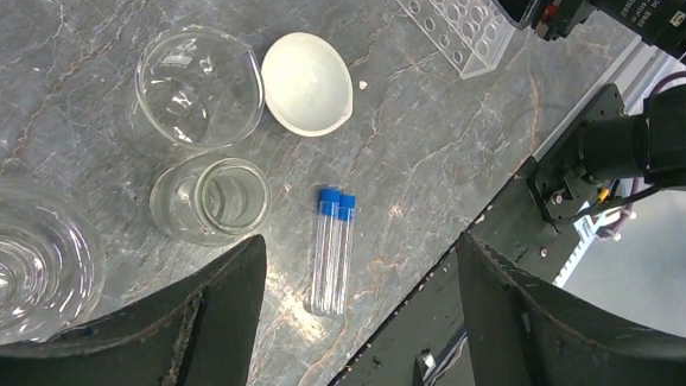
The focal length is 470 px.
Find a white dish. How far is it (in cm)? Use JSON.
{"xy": [306, 82], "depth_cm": 30.1}
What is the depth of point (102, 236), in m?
0.24
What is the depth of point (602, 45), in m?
0.54
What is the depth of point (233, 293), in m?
0.11
